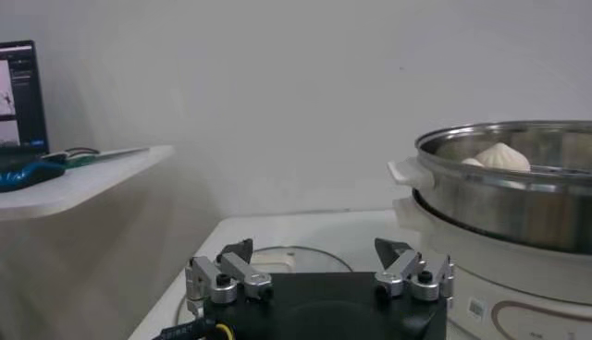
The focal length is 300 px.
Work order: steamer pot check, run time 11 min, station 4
> Can you tell how far the point at (460, 257) is from the camera? In cm, please.
34.4
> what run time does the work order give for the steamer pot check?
The work order gives a run time of 11 min.
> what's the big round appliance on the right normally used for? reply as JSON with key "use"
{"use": "steaming or cooking food"}
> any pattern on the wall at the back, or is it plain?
The wall is plain, with no printed pattern.
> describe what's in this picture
A black gripper with metal-jointed fingers faces a white table holding a clear lid and a steel-and-white steamer with pale buns in it, with part of a screen on a shelf to the left.
> Let me check the distance from the cover near (287, 258) to the point at (530, 67). In cm, please.
63.1
